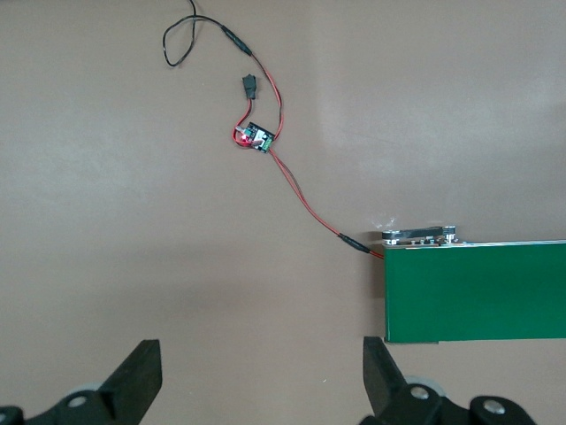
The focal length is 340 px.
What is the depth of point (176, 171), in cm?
59.9
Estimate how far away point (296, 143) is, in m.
0.585
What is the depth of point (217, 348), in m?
0.623
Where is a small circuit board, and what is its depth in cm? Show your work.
Location: (258, 136)
Edges: (244, 130), (271, 144)
Apparent size = sqrt((271 - 244)^2 + (144 - 130)^2) = 30 px
Actual size: about 5.0 cm
Distance from the camera = focal length * actual size / apparent size = 340 * 5.0 / 30 = 56.7 cm
